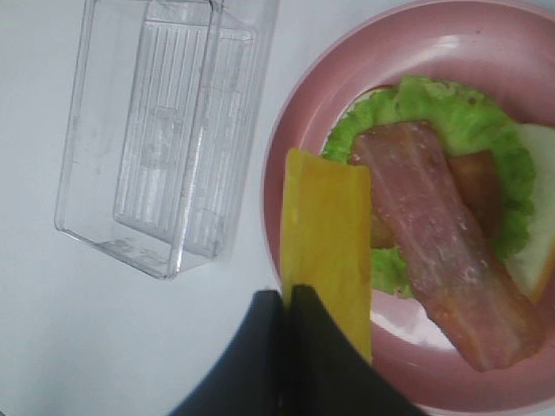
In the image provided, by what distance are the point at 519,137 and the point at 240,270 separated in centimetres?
20.4

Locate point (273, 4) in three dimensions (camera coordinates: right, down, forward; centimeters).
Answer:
(-0.3, -14.2, 34.7)

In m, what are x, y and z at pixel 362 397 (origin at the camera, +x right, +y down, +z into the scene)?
(0.012, 0.028, 0.074)

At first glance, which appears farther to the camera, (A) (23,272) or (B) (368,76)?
(A) (23,272)

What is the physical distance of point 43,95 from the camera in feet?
1.656

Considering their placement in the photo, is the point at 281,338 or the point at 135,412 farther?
the point at 135,412

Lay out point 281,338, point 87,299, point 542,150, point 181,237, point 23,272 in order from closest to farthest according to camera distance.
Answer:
point 281,338 < point 542,150 < point 181,237 < point 87,299 < point 23,272

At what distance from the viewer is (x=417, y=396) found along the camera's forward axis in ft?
0.869

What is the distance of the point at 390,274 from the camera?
27.0cm

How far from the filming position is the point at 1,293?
0.552 metres

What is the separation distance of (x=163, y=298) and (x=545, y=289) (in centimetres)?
27.5

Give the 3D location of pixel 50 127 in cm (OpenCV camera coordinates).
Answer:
(-22.5, -8.0, 49.8)

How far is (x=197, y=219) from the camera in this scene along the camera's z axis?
0.383 meters

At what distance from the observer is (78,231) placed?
0.407 metres

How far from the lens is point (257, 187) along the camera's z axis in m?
0.354

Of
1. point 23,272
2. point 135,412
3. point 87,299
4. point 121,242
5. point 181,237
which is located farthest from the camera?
point 23,272

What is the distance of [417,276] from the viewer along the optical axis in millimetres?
258

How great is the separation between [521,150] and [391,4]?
4.94 inches

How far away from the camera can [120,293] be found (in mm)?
437

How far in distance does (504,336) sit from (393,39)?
16.5 cm

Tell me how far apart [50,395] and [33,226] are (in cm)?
16.8

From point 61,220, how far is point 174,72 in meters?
0.151

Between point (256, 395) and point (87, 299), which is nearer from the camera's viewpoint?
point (256, 395)
